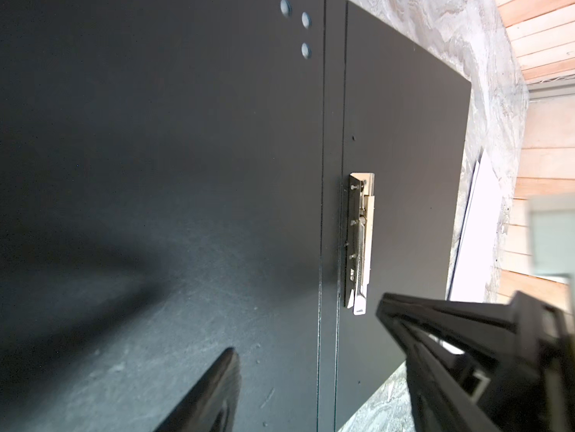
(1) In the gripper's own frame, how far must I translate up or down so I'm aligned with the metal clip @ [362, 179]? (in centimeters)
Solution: 2.0 centimeters up
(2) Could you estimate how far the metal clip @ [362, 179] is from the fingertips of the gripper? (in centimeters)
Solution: 12.8 centimeters
